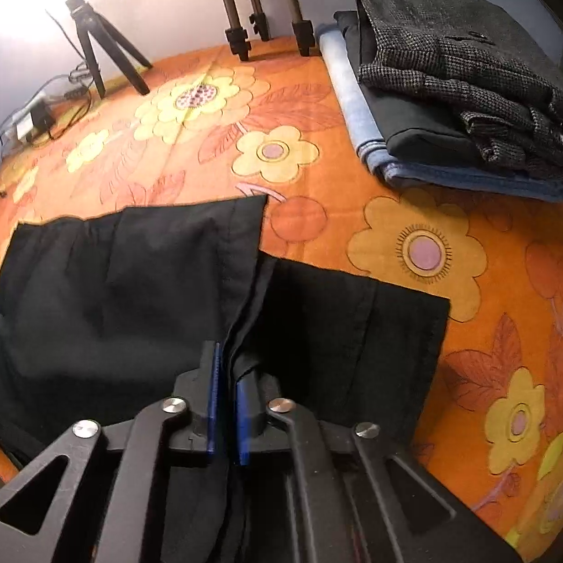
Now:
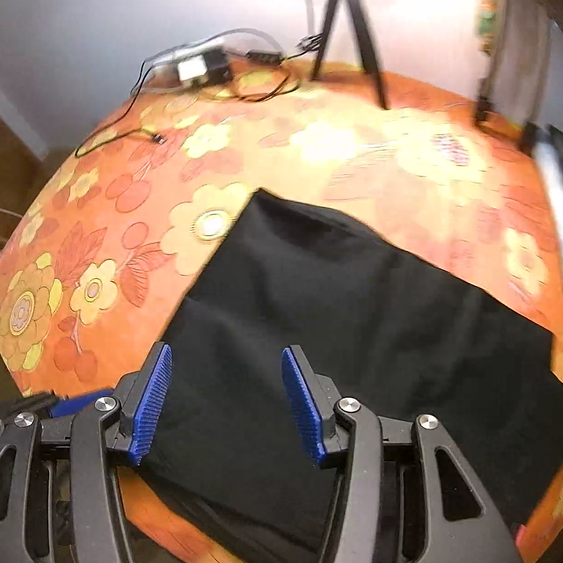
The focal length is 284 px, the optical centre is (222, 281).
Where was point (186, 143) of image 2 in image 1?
[15, 192]
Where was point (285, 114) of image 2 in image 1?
[72, 138]
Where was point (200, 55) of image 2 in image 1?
[29, 113]
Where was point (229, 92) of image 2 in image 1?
[47, 136]
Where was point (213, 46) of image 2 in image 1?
[36, 101]
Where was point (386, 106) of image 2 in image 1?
[146, 92]
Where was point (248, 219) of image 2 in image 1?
[15, 236]
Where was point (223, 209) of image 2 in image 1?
hidden
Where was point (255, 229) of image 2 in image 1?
[16, 241]
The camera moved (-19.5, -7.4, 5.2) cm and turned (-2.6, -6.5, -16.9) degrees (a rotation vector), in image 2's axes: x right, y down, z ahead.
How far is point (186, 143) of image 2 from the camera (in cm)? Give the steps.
In image 1: (15, 192)
Lens distortion: too large to triangulate
Estimated depth ≈ 33.5 cm
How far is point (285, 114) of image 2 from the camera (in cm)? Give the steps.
In image 1: (72, 138)
Lens distortion: too large to triangulate
Estimated depth ≈ 30.5 cm
